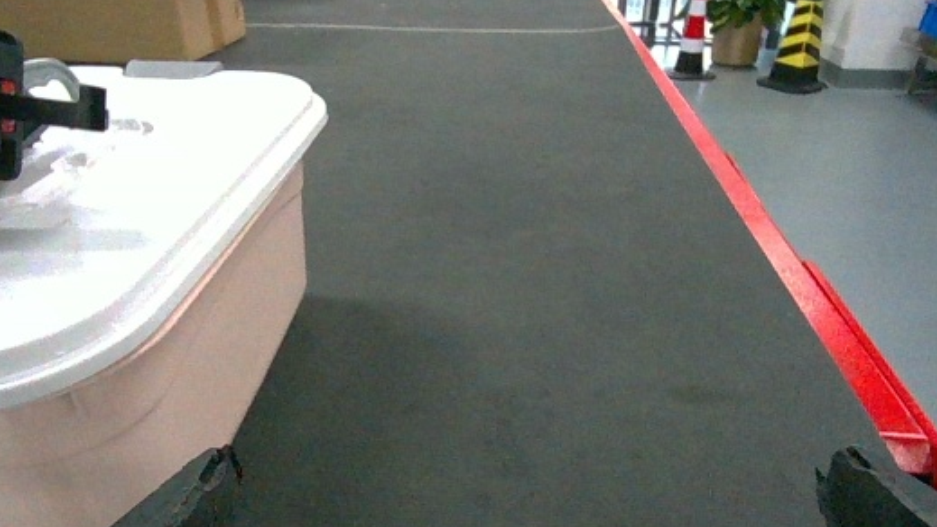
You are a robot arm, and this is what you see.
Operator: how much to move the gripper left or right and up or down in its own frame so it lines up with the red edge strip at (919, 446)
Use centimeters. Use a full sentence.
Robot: To center the red edge strip at (919, 446) on the tool axis, the gripper moves 26.3cm to the right and 22.1cm down.
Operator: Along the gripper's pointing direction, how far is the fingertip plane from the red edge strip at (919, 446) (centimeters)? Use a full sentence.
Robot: For the fingertips to be even with the red edge strip at (919, 446), the arm must advance 25.9cm.
